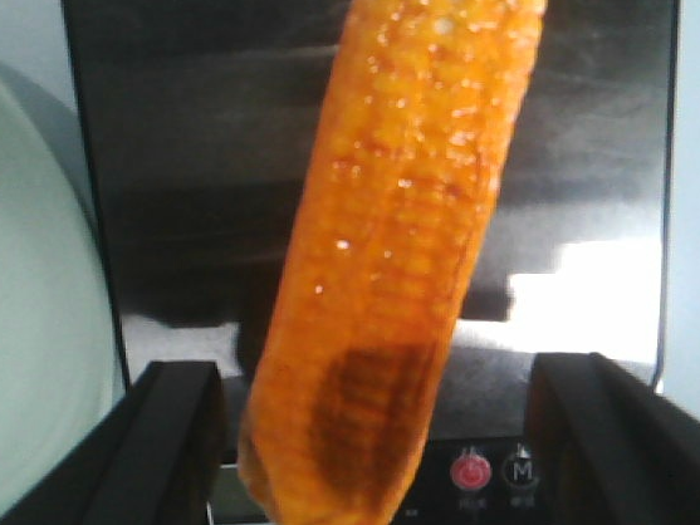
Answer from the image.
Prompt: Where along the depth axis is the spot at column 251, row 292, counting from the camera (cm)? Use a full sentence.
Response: The spot at column 251, row 292 is at a depth of 15.5 cm.

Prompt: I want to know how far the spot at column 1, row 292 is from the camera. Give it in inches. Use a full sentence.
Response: Along the camera's viewing axis, the spot at column 1, row 292 is 7.5 in out.

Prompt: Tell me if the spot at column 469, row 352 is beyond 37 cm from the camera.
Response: no

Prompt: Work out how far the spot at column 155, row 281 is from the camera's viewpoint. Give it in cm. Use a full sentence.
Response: From the lens, the spot at column 155, row 281 is about 15.6 cm away.

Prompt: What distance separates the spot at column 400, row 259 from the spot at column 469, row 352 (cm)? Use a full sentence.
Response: The estimated distance from the spot at column 469, row 352 to the spot at column 400, row 259 is 5.7 cm.

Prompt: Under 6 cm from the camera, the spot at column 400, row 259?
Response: no

